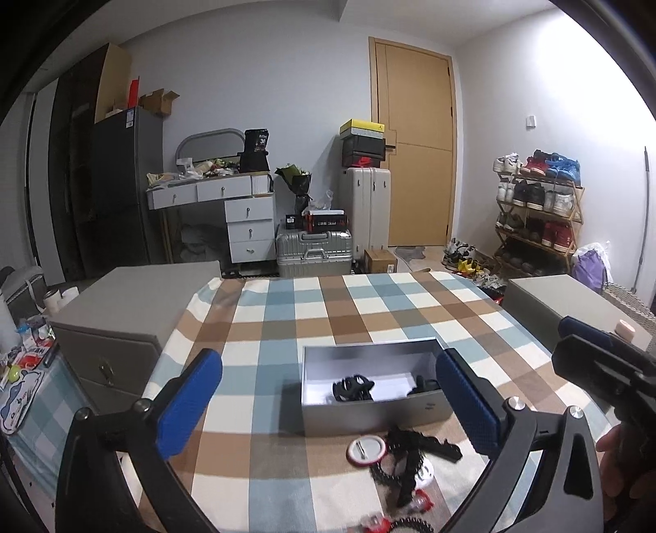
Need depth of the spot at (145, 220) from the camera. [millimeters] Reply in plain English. The camera is separated from the spot at (145, 220) by 1496 millimeters.
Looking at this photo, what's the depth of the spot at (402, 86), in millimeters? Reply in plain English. The spot at (402, 86) sits 1763 millimeters from the camera.
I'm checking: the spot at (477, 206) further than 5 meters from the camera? No
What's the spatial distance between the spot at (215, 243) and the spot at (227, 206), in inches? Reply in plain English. In the real scene, the spot at (215, 243) and the spot at (227, 206) are separated by 15.7 inches, point to point.
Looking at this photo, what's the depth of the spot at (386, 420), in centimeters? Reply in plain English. The spot at (386, 420) is at a depth of 24.2 centimeters.
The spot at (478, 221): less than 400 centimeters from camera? Yes
